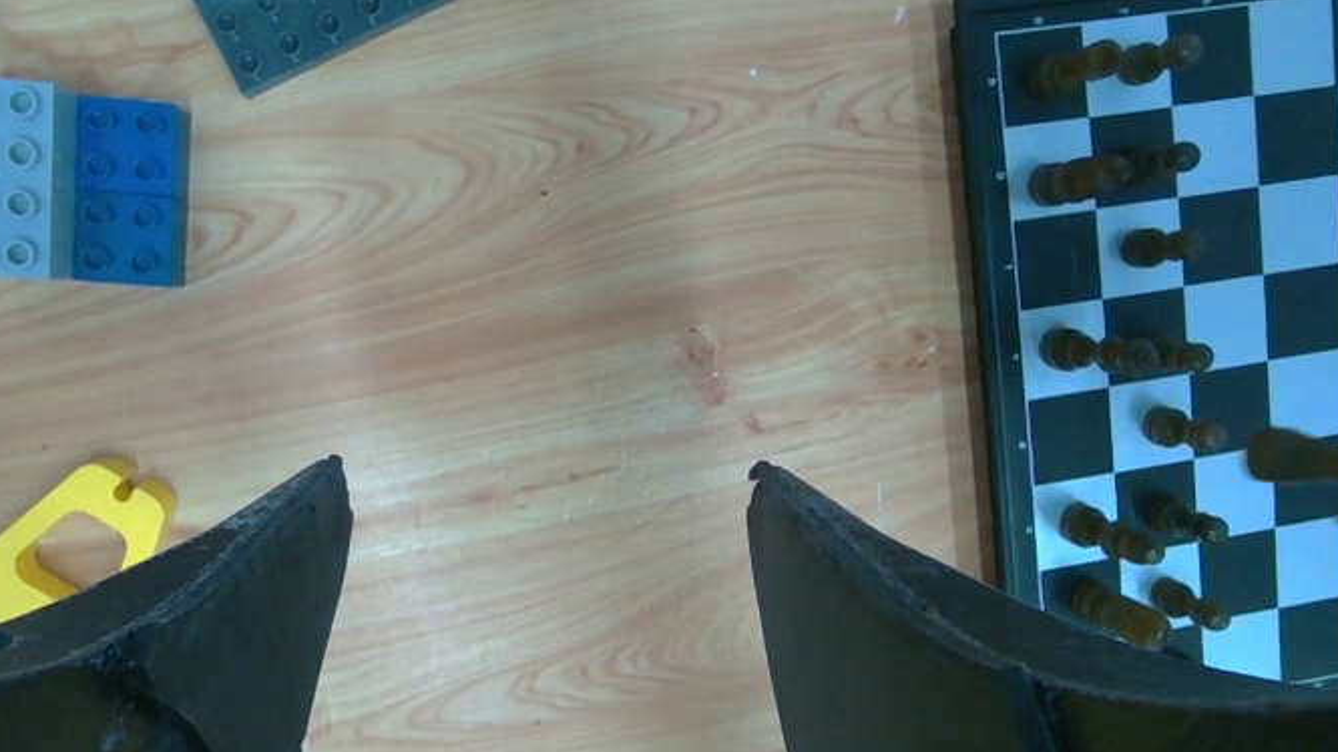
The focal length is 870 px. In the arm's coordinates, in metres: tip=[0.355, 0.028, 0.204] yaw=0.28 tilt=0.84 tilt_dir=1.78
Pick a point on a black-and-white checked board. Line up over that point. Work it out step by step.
Black-and-white checked board: at (1282, 99)
Going straight down, the gripper lands at: (509, 393)
Gap right in the image: about 0.306 m
Gap up in the image: about 0.120 m
Image right, in the arm's axes = (cos(yaw), sin(yaw)) = (cos(0.28), sin(0.28)) = (0.961, 0.276)
Image up, in the arm's axes = (-sin(yaw), cos(yaw)) = (-0.276, 0.961)
Move = gap right * image right + gap up * image up = 0.306 * (0.961, 0.276) + 0.120 * (-0.276, 0.961) = (0.261, 0.200) m
Goal = tip + move = (0.355, 0.028) + (0.261, 0.200) = (0.616, 0.228) m
Length of the move = sqrt(0.261^2 + 0.200^2) = 0.329 m
Lined up to begin with (within 0.02 m)? 0.329 >= 0.02, so no
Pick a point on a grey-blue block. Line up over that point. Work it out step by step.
Grey-blue block: at (11, 113)
Going straight down, the gripper lands at: (509, 393)
Gap right in the image: about -0.162 m
Gap up in the image: about 0.092 m
Image right, in the arm's axes = (cos(yaw), sin(yaw)) = (cos(0.28), sin(0.28)) = (0.961, 0.276)
Image up, in the arm's axes = (-sin(yaw), cos(yaw)) = (-0.276, 0.961)
Move = gap right * image right + gap up * image up = -0.162 * (0.961, 0.276) + 0.092 * (-0.276, 0.961) = (-0.181, 0.044) m
Goal = tip + move = (0.355, 0.028) + (-0.181, 0.044) = (0.174, 0.072) m
Length of the move = sqrt((-0.181)^2 + 0.044^2) = 0.186 m
Lined up to begin with (within 0.02 m)? 0.186 >= 0.02, so no
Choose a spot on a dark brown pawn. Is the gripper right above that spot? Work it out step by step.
Dark brown pawn: at (1111, 610)
Going straight down, the gripper lands at: (509, 393)
Gap right in the image: about 0.234 m
Gap up in the image: about -0.082 m
Image right, in the arm's axes = (cos(yaw), sin(yaw)) = (cos(0.28), sin(0.28)) = (0.961, 0.276)
Image up, in the arm's axes = (-sin(yaw), cos(yaw)) = (-0.276, 0.961)
Move = gap right * image right + gap up * image up = 0.234 * (0.961, 0.276) + (-0.082) * (-0.276, 0.961) = (0.248, -0.014) m
Goal = tip + move = (0.355, 0.028) + (0.248, -0.014) = (0.603, 0.014) m
Length of the move = sqrt(0.248^2 + (-0.014)^2) = 0.248 m
Lined up (within 0.02 m)? 0.248 >= 0.02, so no
